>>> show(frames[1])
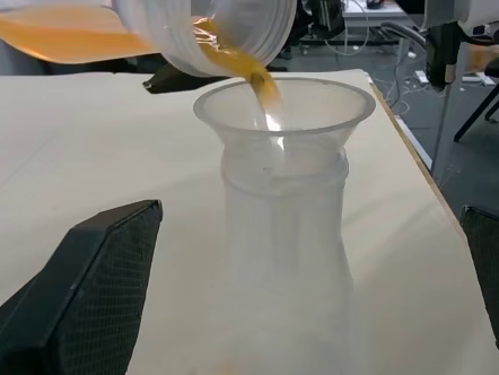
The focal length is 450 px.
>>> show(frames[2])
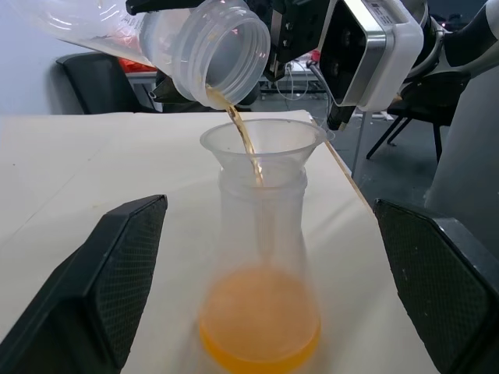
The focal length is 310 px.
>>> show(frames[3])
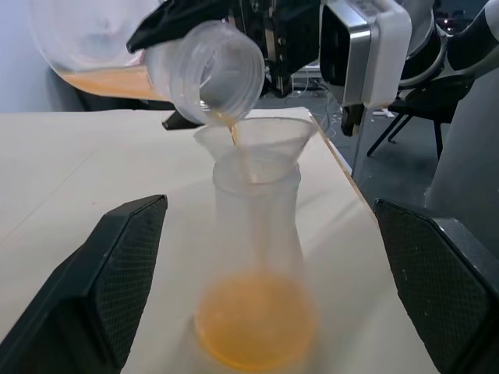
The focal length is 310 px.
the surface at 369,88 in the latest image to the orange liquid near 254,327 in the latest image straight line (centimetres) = 16
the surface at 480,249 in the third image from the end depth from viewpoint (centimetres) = 9
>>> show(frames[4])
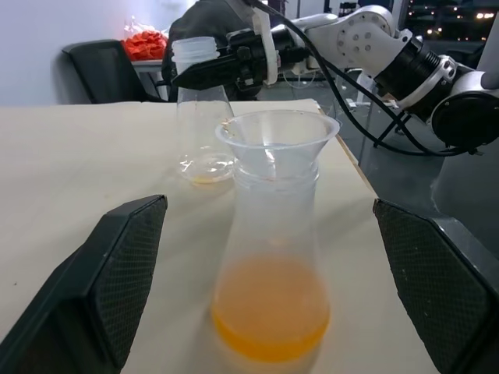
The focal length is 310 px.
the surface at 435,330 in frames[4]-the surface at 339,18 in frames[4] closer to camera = surface at 435,330 in frames[4]
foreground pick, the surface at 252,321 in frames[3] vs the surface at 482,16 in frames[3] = surface at 252,321 in frames[3]
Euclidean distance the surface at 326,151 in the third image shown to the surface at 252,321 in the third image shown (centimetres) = 30
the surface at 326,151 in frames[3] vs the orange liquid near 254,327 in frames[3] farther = surface at 326,151 in frames[3]
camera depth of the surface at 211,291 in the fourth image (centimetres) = 22
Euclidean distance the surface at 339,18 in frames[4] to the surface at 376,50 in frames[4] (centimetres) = 5
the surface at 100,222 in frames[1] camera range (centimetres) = 8
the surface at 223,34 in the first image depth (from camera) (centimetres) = 17
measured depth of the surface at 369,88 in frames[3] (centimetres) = 13
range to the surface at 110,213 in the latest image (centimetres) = 8
